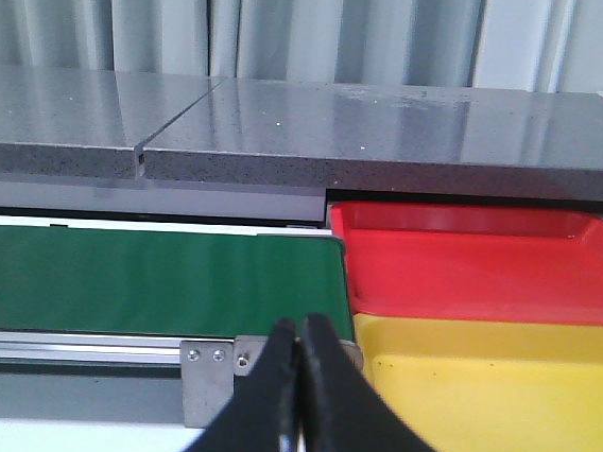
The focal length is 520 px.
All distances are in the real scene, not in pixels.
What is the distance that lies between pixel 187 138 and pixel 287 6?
0.651 m

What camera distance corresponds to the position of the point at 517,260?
0.591 meters

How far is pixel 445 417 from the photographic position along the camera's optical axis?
0.365 meters

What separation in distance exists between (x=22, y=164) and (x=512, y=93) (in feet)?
3.089

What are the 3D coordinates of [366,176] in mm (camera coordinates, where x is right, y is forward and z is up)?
(77, 615, 58)

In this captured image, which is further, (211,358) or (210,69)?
(210,69)

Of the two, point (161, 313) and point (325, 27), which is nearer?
point (161, 313)

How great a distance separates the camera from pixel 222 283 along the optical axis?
38.8 cm

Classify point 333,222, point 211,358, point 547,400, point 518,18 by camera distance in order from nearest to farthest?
1. point 211,358
2. point 547,400
3. point 333,222
4. point 518,18

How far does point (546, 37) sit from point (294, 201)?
2.742 ft

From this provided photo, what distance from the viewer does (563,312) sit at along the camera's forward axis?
1.590ft

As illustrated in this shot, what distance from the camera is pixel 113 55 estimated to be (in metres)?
1.203

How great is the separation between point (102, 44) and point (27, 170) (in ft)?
2.201

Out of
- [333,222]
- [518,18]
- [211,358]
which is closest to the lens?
[211,358]

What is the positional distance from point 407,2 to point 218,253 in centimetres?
91.5

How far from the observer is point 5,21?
122.7 cm

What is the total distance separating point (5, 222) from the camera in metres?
0.637

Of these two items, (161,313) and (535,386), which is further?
(535,386)

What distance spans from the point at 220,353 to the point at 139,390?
0.304 feet

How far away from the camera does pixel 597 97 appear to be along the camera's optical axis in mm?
1126

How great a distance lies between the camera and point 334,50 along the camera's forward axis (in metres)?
1.174

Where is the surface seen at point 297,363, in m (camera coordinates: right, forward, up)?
(-0.001, 0.092, -0.024)

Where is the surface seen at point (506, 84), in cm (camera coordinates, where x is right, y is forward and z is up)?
(46.9, 120.0, 32.4)
